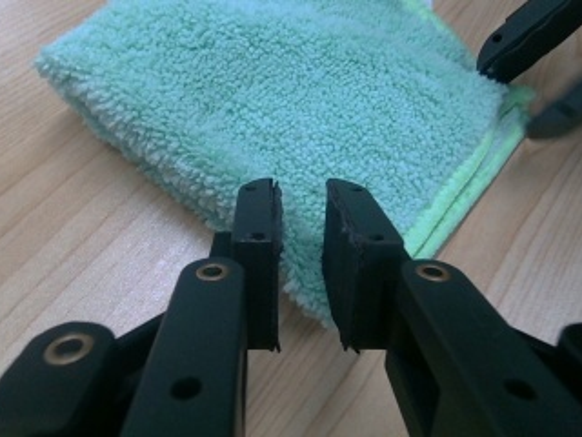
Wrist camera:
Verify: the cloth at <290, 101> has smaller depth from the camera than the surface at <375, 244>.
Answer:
No
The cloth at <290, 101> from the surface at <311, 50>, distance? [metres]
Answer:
0.024m
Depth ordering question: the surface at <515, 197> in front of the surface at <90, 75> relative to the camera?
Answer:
No
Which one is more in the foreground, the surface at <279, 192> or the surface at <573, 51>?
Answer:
The surface at <279, 192>
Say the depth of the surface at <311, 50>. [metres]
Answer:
0.139m
